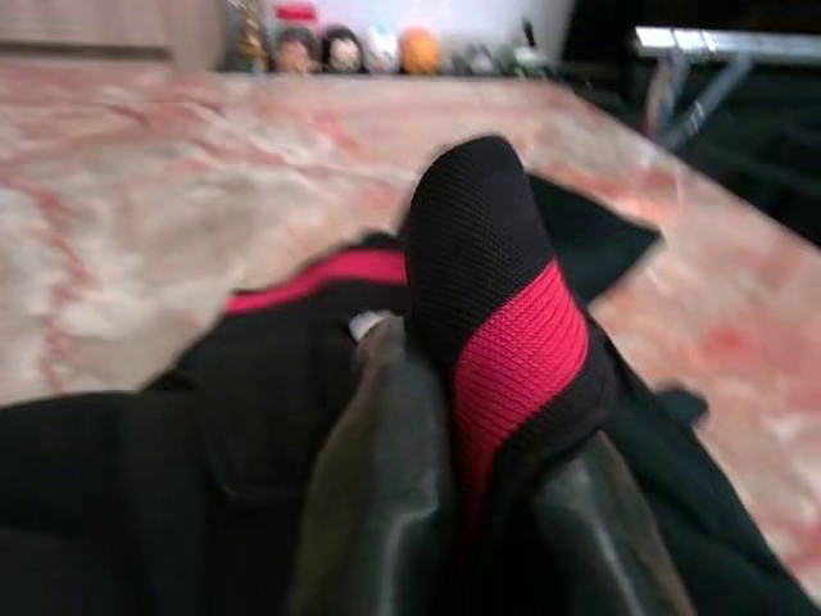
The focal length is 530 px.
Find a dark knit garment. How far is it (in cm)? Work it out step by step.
Location: (500, 321)
Opposite edges: (430, 348), (579, 308)
Size in pixels = sqrt((579 - 430)**2 + (348 - 308)**2) = 154 px
True size ~ 2.0 cm
Distance = focal length * true size / size in pixels = 530 * 2.0 / 154 = 6.9 cm
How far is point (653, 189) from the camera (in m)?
0.512
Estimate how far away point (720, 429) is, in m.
0.254
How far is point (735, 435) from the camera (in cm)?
25.2
